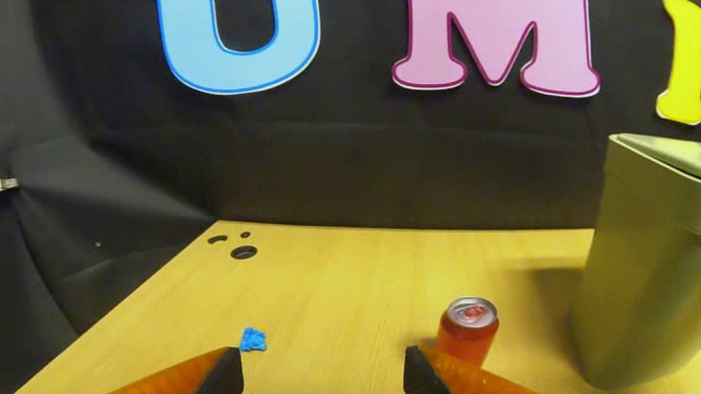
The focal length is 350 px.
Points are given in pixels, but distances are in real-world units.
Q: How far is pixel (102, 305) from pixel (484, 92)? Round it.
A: 98 cm
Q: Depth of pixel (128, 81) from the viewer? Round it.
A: 56 cm
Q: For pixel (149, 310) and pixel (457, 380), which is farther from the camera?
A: Pixel (149, 310)
